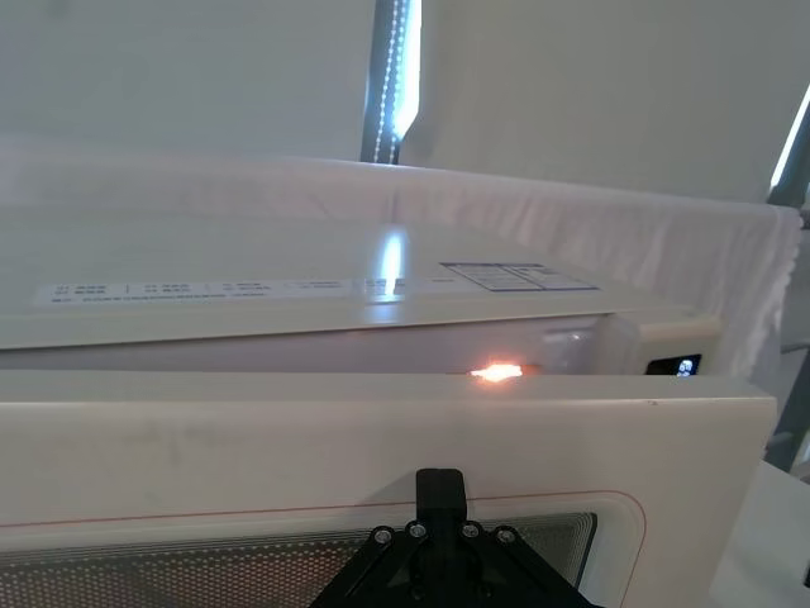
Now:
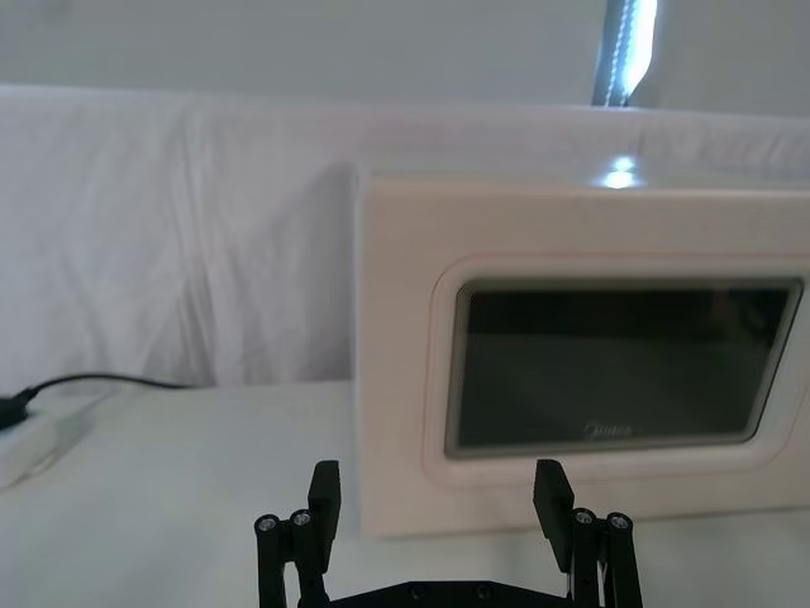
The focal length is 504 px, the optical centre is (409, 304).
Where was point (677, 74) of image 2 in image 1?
[446, 123]
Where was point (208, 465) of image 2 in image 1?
out of view
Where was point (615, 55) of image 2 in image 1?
[383, 98]
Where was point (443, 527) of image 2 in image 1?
out of view
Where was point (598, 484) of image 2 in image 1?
out of view
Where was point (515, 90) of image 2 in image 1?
[274, 126]
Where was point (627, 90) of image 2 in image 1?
[397, 136]
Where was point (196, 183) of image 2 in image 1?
out of view
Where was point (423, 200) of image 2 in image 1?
out of view
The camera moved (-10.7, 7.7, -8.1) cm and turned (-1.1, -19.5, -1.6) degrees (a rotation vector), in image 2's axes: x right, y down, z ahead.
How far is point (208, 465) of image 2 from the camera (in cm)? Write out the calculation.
Same point in image 1: out of view, so can't triangulate
Depth ≈ 42.2 cm
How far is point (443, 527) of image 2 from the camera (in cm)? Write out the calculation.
Same point in image 1: out of view, so can't triangulate
Depth ≈ 34.0 cm
